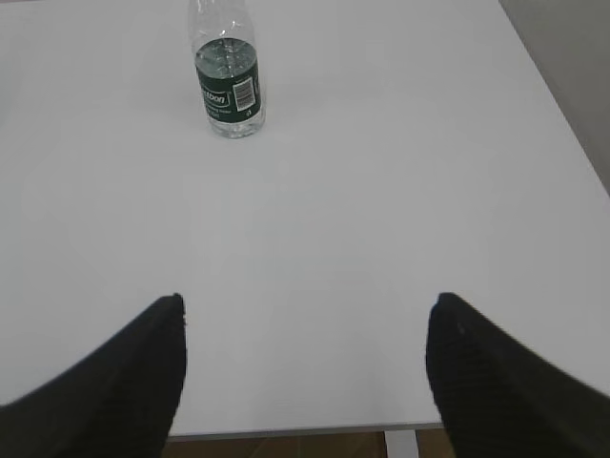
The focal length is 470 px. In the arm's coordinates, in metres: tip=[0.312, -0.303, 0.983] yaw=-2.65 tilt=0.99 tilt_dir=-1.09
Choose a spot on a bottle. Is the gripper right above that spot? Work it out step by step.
Bottle: pixel (227, 72)
Where the gripper would land: (292, 431)
Offset right in the image: about -0.057 m
Offset up in the image: about 0.287 m
Image right, in the arm's axes = (cos(yaw), sin(yaw)) = (cos(-2.65), sin(-2.65)) = (-0.882, -0.472)
Image up, in the arm's axes = (-sin(yaw), cos(yaw)) = (0.472, -0.882)
Move = offset right * image right + offset up * image up = -0.057 * (-0.882, -0.472) + 0.287 * (0.472, -0.882) = (0.186, -0.226) m
Goal = tip + move = (0.312, -0.303) + (0.186, -0.226) = (0.498, -0.529) m
Length of the move = sqrt(0.186^2 + (-0.226)^2) = 0.293 m
Lined up (within 0.02 m)? 0.293 >= 0.02, so no
